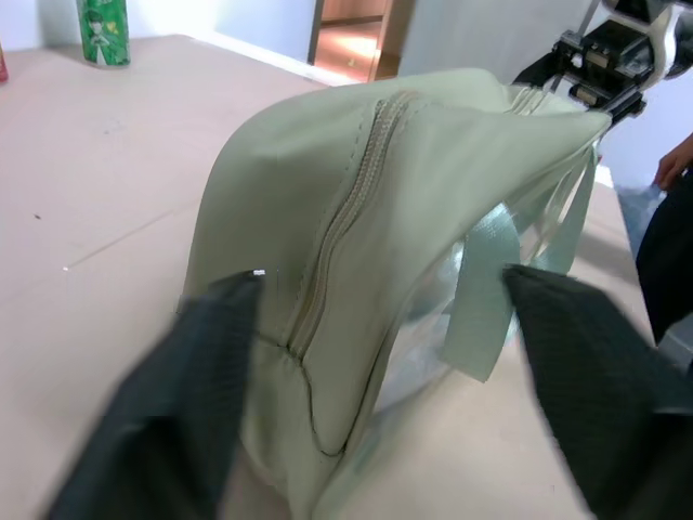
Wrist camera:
Q1. From the camera, how far is pixel (442, 247)?
A1. It's roughly 10.8 cm from the lens.

Q2. Measure how far pixel (604, 301) and pixel (570, 310) are from each other.
A2. Approximately 0.7 cm.

Q3. Check whether the distance from the camera to pixel (635, 79) exceeds 40 cm.
A3. No.

Q4. what depth is pixel (665, 224) at
A4. 82.2 cm or so.

Q5. I wonder if pixel (604, 301) is further away from the camera than pixel (682, 217).
A5. No.

Q6. I'd like to know which is nearer the camera: pixel (152, 252) or pixel (570, 310).
A6. The nearer one is pixel (570, 310).

